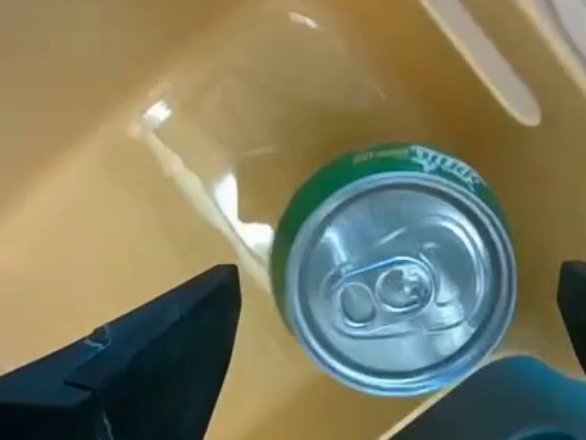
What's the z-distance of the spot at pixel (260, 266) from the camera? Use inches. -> 9.5 inches
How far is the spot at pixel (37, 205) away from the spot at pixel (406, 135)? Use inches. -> 6.7 inches
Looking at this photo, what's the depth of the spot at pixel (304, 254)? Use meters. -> 0.115 meters
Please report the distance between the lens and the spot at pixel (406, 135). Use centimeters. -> 22.1 centimeters
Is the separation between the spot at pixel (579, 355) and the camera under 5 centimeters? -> no
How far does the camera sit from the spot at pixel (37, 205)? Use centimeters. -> 24.2 centimeters
